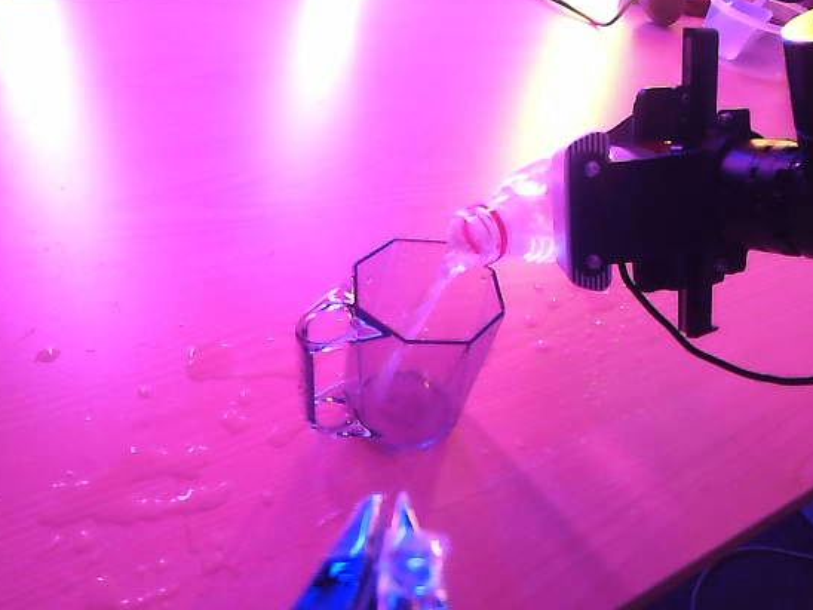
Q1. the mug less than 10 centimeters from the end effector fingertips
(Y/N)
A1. N

